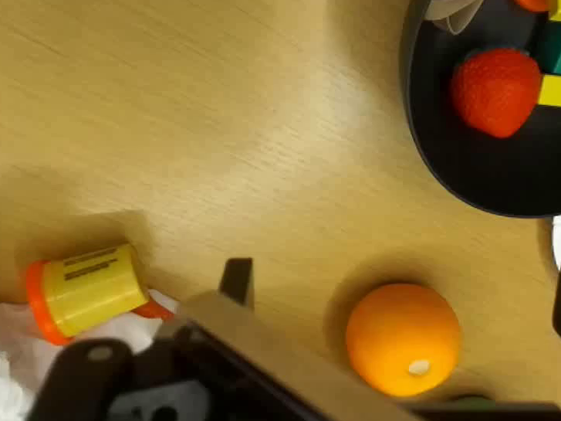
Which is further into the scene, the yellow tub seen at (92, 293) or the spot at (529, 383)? the spot at (529, 383)
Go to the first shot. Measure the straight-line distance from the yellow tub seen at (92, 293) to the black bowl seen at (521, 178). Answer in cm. 25.8 cm
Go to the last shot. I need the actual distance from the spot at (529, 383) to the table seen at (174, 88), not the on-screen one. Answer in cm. 37.2 cm
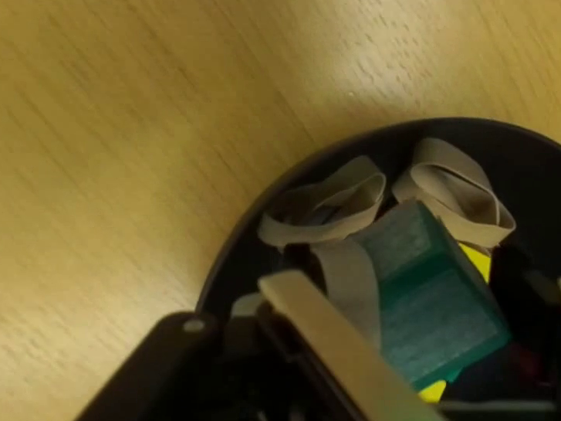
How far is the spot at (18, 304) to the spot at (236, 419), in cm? 16.4 cm
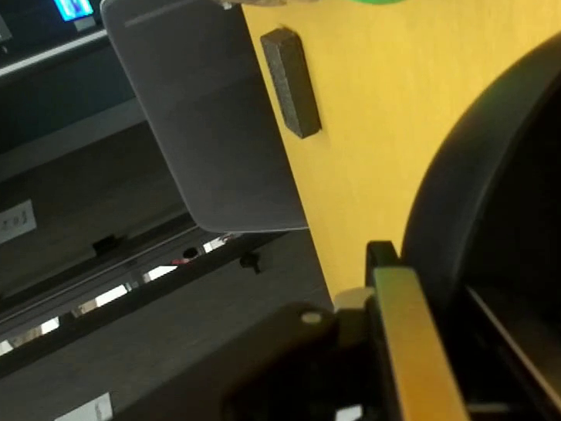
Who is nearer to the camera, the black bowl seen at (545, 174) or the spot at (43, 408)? the black bowl seen at (545, 174)
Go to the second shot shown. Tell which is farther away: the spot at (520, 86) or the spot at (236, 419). the spot at (520, 86)
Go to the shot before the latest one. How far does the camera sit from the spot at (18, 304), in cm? 24.5 cm
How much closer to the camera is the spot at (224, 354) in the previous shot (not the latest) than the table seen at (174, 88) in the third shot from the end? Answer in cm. 20.1 cm
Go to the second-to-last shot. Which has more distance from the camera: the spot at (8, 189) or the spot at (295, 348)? the spot at (8, 189)
